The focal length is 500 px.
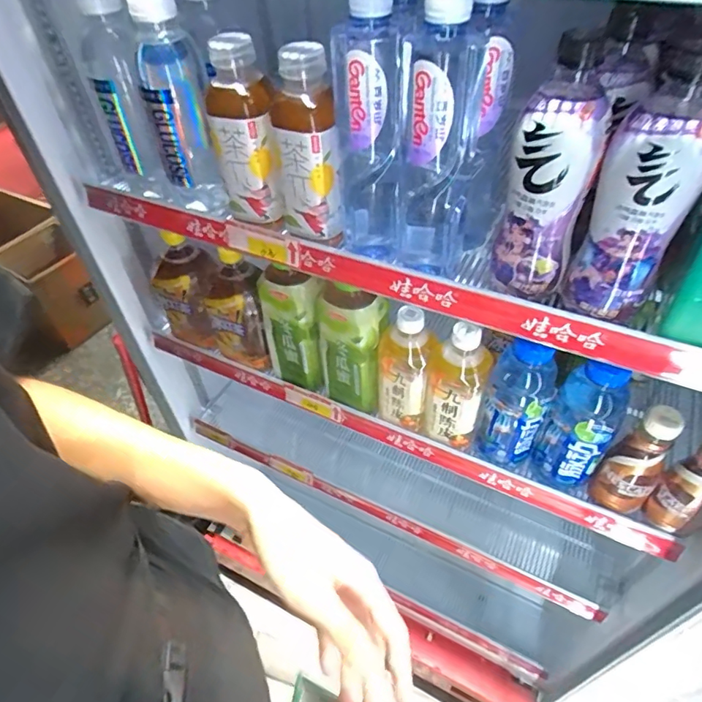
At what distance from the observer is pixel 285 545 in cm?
33.8

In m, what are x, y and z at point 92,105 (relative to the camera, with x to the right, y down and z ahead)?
(-0.329, -0.312, 0.633)

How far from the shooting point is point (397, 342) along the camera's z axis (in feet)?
1.912

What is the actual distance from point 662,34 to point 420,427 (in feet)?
1.504

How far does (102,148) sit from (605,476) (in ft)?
2.434

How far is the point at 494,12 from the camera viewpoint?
1.295ft

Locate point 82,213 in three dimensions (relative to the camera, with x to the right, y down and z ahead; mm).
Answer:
(-357, -183, 662)

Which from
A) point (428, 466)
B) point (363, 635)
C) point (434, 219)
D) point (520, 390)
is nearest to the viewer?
point (363, 635)

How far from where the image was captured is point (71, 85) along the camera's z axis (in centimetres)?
60.5

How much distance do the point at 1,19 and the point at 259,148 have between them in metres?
0.301

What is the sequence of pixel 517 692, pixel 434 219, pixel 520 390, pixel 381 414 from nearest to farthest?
pixel 434 219 → pixel 520 390 → pixel 381 414 → pixel 517 692

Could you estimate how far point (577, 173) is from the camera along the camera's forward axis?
0.362 metres

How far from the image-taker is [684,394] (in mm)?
671

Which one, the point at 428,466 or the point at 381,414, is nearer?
the point at 381,414

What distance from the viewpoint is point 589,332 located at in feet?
1.370

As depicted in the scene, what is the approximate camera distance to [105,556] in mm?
305

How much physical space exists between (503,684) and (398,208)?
1.059m

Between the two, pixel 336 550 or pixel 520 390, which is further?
pixel 520 390

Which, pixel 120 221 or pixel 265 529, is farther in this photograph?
pixel 120 221

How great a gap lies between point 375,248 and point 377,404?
229mm

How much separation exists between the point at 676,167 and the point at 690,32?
0.112 m

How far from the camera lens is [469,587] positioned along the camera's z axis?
1.141m

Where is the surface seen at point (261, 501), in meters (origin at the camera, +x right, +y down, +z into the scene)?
(-0.064, 0.107, 0.353)
